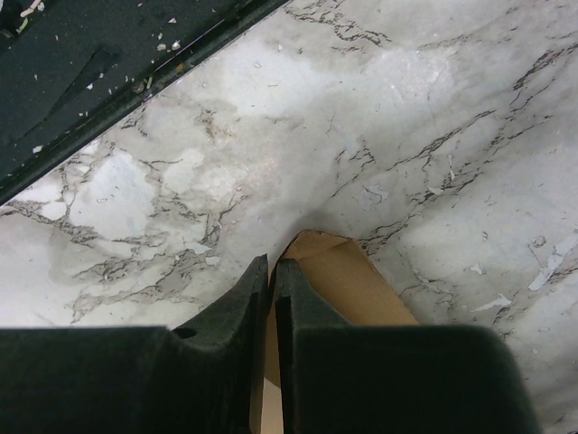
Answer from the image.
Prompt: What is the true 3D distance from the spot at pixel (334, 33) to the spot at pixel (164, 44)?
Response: 7.0 cm

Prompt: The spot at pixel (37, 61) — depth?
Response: 15.6 cm

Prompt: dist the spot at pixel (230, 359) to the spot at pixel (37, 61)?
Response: 17.3 cm

